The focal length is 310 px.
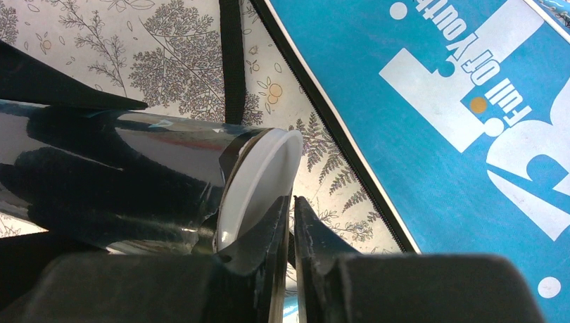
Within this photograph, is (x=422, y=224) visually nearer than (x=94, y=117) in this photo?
No

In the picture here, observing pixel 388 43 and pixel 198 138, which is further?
pixel 388 43

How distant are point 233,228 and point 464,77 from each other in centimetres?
19.7

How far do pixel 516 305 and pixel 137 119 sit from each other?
0.138 metres

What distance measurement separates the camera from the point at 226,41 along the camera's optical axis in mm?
245

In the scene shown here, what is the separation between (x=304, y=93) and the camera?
0.246m

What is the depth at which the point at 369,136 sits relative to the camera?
0.702ft

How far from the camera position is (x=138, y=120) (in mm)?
131

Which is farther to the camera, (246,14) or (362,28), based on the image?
(246,14)

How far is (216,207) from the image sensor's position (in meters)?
0.103

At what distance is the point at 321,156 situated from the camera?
0.813 ft

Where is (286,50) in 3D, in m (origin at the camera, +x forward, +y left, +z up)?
(0.224, -0.001, 0.082)

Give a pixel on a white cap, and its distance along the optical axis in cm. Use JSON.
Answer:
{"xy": [262, 183], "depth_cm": 11.2}

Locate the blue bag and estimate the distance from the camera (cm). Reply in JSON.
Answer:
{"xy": [448, 119], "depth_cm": 21.3}

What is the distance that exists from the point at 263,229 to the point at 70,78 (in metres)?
0.095

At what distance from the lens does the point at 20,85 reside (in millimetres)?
98

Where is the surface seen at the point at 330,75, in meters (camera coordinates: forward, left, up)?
(0.217, -0.033, 0.061)

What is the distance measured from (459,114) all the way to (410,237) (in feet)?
0.307

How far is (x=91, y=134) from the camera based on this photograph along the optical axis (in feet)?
0.418
